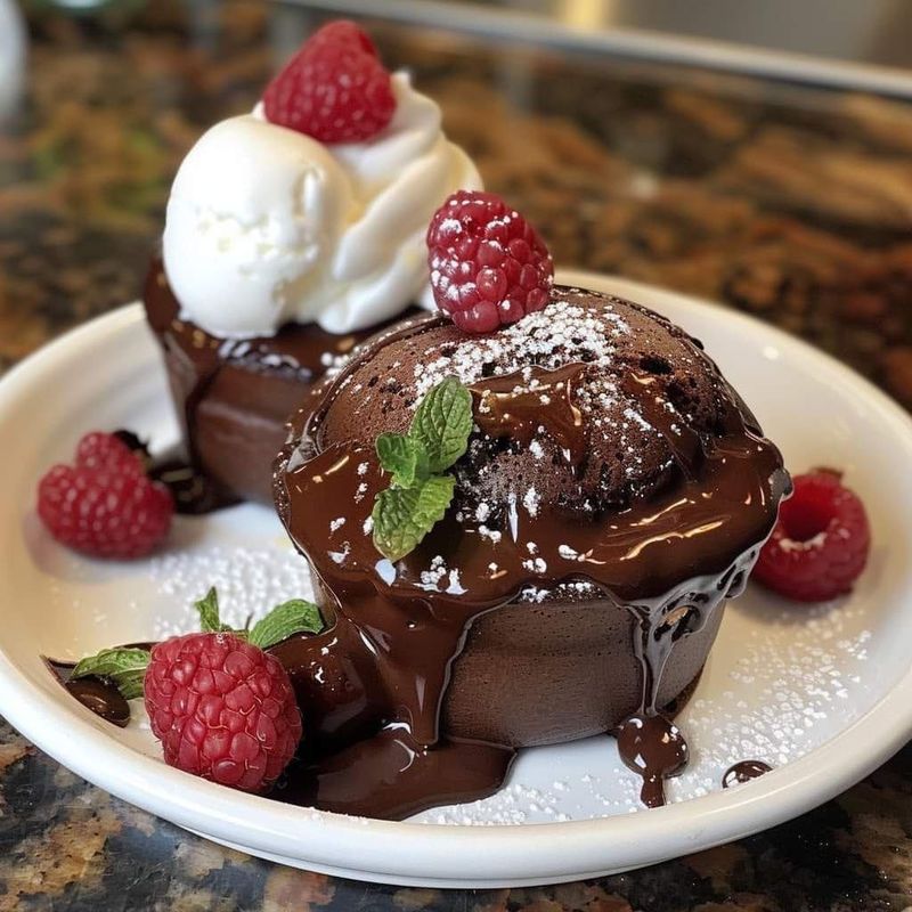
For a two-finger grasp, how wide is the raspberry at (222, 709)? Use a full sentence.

Side to side, the width of the raspberry at (222, 709) is about 0.9 inches.

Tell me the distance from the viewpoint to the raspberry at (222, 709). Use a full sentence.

The raspberry at (222, 709) appears at a camera distance of 10.2 inches.

